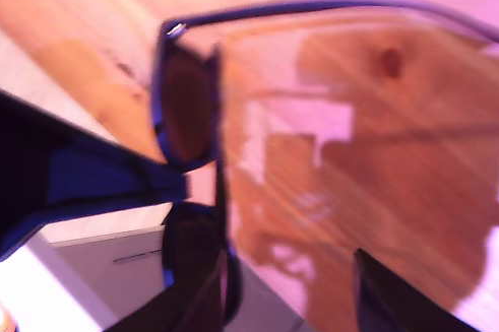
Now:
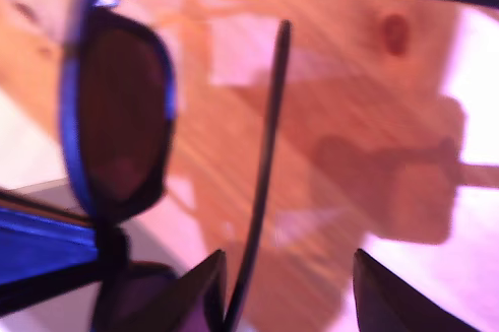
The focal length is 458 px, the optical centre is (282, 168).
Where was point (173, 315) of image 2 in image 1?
on the gripper
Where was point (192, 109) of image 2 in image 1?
[243, 130]
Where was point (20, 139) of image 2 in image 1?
hidden
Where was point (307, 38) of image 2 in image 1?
[327, 70]
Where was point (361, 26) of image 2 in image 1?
[366, 59]
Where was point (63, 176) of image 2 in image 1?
hidden
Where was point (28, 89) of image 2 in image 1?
[123, 125]
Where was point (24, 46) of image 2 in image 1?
[122, 94]
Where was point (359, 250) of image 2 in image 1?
on the gripper
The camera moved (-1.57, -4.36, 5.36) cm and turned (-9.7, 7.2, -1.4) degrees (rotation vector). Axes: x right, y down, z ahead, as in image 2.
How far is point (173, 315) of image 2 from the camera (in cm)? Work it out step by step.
In image 1: it moves with the camera, so can't triangulate
Depth by eye ≈ 9.2 cm
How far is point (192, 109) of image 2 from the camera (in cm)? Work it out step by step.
In image 1: (243, 130)
Lens distortion: small
Without the rotation = (243, 130) rotated by (9.7, -7.2, 1.4) degrees = (184, 47)
Shift in y = 47 − 109 = -62 px
Pixels from centre = 47 − 168 = -121 px
Depth = (focal length × move down − pixels from centre × move ahead) ÷ shift = (458 × (-4.36) − (-121) × 5.36) ÷ (-62) = (-1996.88 − (-648.56)) ÷ (-62) = -1348.32 ÷ (-62) = 21.7 cm
